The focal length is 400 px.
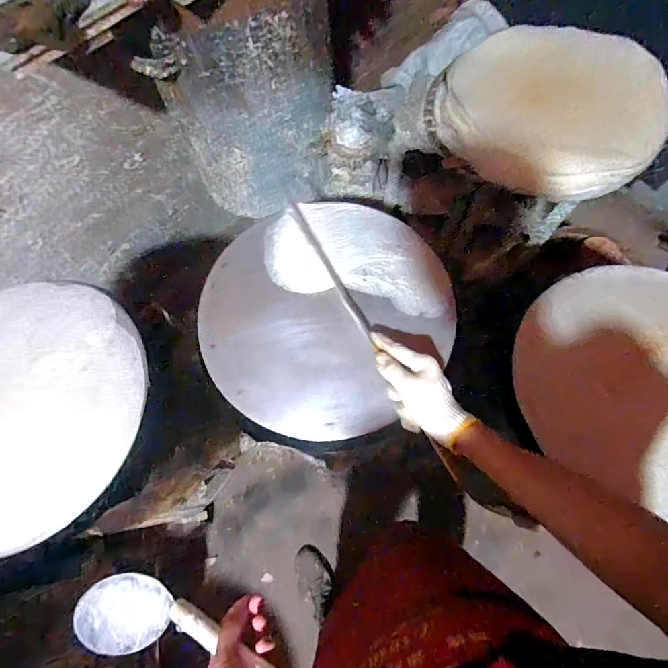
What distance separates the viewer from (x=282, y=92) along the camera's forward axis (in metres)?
0.752

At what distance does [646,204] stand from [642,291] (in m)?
1.383

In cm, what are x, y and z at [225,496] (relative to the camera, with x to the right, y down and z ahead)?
(-33.2, 49.7, 123.6)

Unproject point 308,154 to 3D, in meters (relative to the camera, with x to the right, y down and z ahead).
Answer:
(-0.057, -0.397, 0.895)

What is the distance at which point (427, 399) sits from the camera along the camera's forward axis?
0.454 meters

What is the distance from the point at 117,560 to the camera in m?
0.794

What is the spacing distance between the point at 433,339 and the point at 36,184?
93.8 cm

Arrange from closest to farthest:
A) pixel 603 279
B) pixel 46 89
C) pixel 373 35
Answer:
pixel 603 279 → pixel 46 89 → pixel 373 35

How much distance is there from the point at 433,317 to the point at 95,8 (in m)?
0.619

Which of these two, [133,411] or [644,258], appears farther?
[644,258]

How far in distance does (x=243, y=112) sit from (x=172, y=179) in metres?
0.488

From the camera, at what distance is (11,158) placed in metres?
0.841

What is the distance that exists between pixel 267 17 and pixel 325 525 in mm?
1205

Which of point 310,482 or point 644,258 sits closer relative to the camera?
point 310,482

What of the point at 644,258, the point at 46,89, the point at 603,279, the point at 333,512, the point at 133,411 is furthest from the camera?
the point at 644,258

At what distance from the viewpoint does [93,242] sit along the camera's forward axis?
1108 mm

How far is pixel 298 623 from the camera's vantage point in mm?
1084

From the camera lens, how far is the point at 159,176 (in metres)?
1.125

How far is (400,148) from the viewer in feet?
2.708

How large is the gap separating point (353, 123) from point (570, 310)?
0.582 metres

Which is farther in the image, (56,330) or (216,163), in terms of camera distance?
(216,163)

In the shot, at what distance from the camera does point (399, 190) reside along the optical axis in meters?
0.938

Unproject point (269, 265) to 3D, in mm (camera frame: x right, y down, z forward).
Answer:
(-99, -104, 618)
